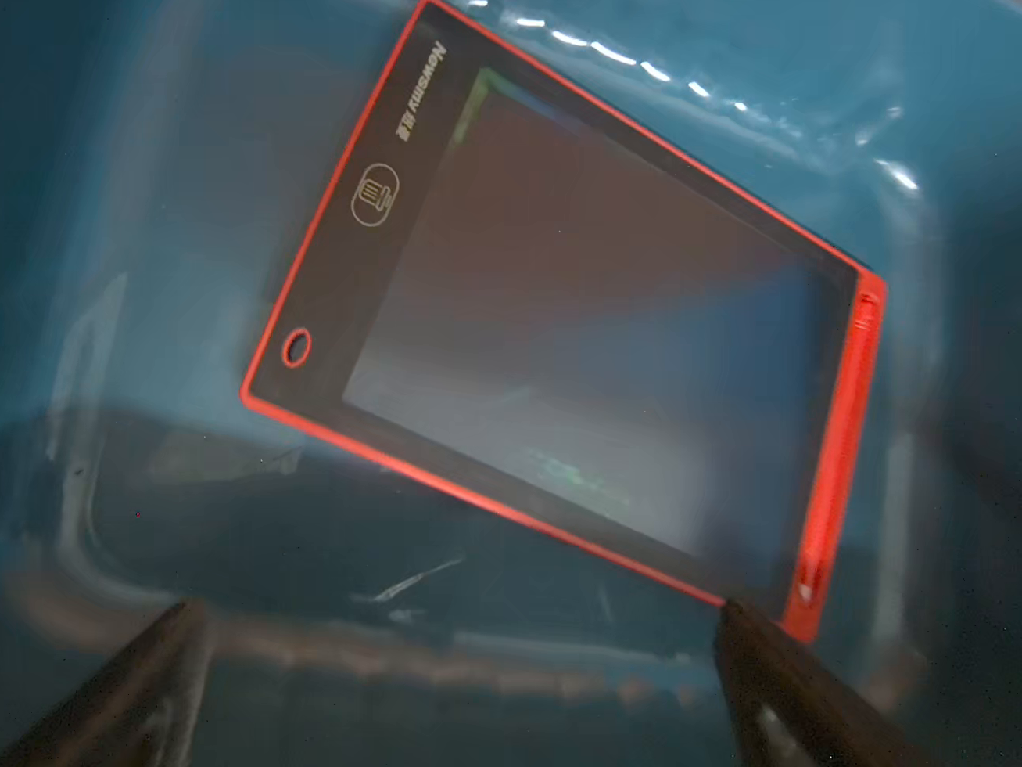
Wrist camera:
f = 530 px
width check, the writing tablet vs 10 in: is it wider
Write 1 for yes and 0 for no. 0
